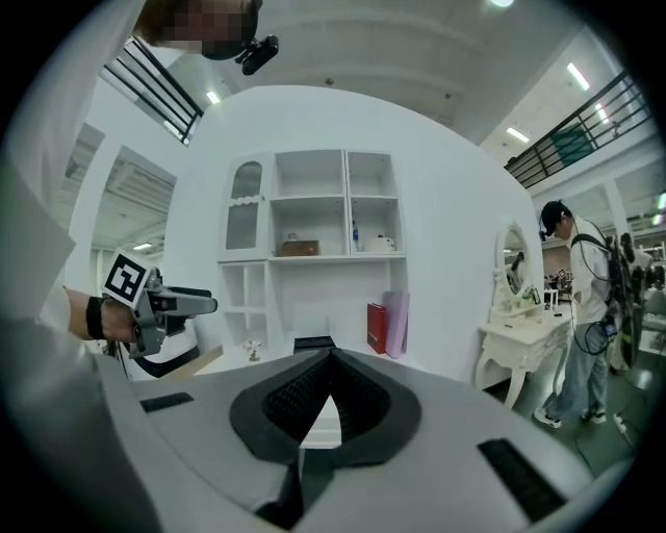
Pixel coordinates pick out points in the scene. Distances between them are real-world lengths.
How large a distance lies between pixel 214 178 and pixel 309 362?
1.491m

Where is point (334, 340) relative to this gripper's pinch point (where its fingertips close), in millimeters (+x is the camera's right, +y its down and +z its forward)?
(10, 402, 811)

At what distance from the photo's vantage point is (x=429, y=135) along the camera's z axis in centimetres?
103.1

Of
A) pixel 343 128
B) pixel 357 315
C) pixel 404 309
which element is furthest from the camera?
pixel 343 128

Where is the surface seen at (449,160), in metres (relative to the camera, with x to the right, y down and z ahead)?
(0.978, -0.909, 1.002)

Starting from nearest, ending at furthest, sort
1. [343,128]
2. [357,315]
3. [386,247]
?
1. [386,247]
2. [357,315]
3. [343,128]

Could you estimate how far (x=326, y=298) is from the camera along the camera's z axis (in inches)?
37.58

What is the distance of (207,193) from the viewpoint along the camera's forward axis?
0.962 m

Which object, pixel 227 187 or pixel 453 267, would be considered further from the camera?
pixel 453 267

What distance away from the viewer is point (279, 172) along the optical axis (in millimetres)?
868

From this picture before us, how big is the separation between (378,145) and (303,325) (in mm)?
1420

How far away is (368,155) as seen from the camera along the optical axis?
0.802 meters

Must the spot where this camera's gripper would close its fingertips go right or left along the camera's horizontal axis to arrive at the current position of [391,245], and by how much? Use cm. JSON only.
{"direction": "right", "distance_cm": 31.3}

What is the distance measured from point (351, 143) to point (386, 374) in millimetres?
1384

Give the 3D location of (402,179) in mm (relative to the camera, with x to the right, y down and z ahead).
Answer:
(486, -628, 982)

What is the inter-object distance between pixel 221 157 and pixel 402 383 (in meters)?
1.652

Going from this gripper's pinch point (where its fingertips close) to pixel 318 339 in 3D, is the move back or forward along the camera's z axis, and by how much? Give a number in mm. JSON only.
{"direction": "forward", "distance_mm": 678}

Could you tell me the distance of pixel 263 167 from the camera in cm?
74.8

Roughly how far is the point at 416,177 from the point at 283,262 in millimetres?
1099

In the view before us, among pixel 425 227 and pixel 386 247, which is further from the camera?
pixel 425 227

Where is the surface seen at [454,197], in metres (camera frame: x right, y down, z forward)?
(0.924, -0.541, 0.973)

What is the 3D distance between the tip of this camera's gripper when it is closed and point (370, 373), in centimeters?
4.3

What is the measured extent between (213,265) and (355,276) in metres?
0.982

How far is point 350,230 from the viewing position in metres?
0.746

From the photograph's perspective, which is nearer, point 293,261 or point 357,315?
point 293,261

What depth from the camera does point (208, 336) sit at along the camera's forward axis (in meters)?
0.951

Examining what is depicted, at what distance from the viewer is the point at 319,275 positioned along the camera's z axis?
3.161ft
